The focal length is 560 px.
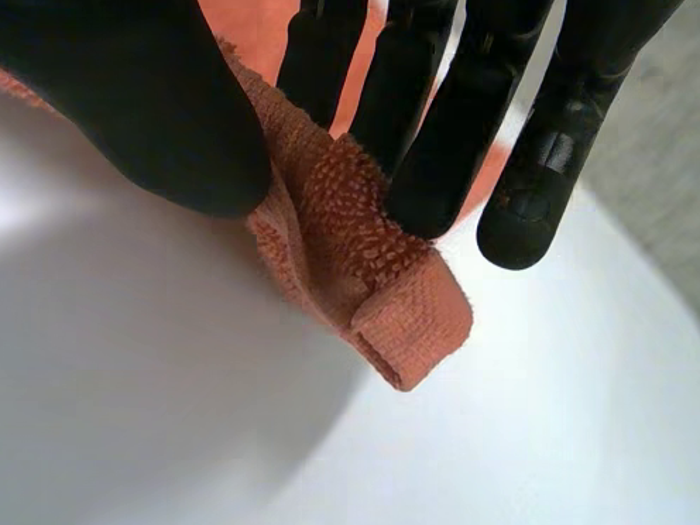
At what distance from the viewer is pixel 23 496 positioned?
133 mm

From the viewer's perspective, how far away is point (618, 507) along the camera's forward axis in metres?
0.27

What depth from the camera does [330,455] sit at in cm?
18.7

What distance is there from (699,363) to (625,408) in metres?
0.21

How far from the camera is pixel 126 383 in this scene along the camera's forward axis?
0.16 m

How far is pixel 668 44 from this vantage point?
482 mm

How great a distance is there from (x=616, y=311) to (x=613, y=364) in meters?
0.07

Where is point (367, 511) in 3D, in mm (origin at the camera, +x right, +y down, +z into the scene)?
(6, 82, 184)

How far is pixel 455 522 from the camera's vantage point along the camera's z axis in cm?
19.9

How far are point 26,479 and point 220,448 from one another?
0.170ft

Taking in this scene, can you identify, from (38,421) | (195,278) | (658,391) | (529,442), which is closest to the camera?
(38,421)

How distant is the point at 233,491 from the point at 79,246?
0.09 metres

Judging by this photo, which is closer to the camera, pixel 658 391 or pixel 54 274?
pixel 54 274

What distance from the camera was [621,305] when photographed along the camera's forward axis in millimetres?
417

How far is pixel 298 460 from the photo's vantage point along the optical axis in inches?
7.04

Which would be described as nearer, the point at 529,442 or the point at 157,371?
the point at 157,371

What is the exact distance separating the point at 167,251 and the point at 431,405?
4.65 inches

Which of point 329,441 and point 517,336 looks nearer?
point 329,441

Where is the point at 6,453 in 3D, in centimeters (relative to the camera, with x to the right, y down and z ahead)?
(-8.4, 4.7, 13.4)

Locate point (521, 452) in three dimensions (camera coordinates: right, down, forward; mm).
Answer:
(73, 81, 240)

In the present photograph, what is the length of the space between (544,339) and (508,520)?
117 millimetres

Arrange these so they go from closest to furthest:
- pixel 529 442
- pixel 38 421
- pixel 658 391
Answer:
1. pixel 38 421
2. pixel 529 442
3. pixel 658 391

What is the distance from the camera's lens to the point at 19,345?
0.15 m
